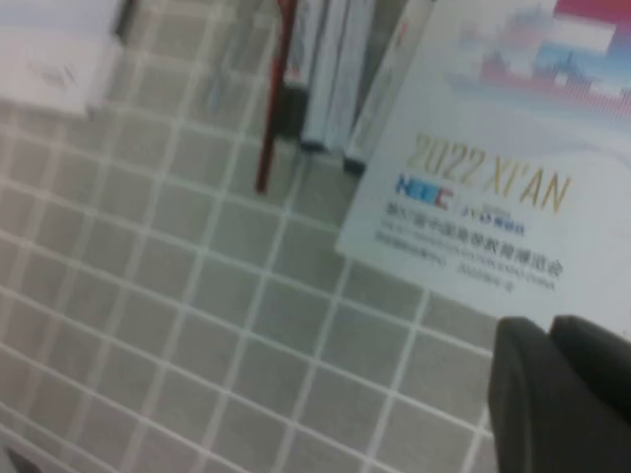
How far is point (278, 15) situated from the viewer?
0.40 meters

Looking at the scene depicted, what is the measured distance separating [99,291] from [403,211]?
0.23 metres

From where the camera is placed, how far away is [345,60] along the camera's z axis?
1.170ft

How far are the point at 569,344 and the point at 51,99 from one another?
0.45 metres

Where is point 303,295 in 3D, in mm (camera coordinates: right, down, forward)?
(-7, 35, 366)

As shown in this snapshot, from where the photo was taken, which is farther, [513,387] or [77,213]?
[77,213]

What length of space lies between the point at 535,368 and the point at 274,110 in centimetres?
29.4

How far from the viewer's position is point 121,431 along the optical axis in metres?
0.41

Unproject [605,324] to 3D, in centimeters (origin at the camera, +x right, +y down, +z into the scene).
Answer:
(13.6, 4.2, 29.3)

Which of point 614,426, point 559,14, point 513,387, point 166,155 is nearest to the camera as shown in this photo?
point 614,426

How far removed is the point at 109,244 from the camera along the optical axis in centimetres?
43.0

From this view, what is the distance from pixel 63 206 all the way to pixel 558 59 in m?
0.34

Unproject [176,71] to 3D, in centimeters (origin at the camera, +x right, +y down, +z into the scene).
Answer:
(-9.6, -11.5, 42.6)

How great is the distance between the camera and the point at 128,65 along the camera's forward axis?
1.450ft

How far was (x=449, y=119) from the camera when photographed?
335mm

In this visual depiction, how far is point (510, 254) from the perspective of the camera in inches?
12.33

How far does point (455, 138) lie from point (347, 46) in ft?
0.28

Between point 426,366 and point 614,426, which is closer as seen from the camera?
point 614,426

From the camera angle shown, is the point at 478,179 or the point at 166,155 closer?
the point at 478,179

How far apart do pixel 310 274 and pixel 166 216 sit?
4.54 inches

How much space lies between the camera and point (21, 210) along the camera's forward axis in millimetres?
466

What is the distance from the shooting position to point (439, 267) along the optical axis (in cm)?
32.7

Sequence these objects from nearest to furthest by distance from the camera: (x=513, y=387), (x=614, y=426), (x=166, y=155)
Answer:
(x=614, y=426)
(x=513, y=387)
(x=166, y=155)
